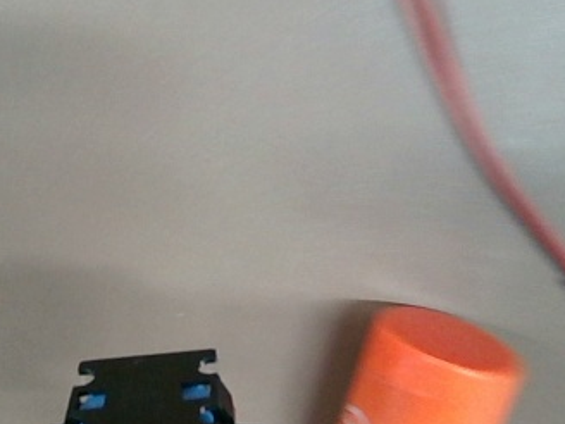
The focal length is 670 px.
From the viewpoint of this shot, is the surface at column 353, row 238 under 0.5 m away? Yep
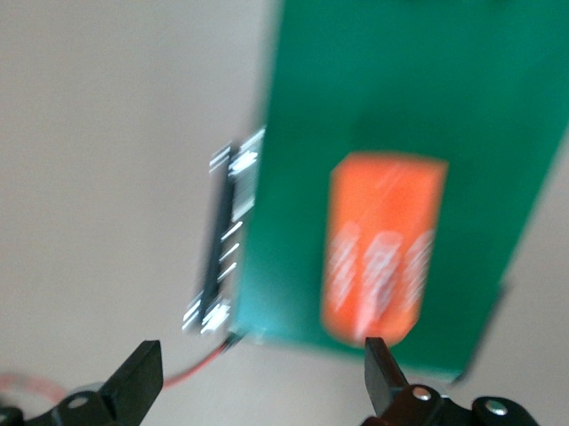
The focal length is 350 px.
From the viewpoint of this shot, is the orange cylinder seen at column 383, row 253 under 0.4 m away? Yep
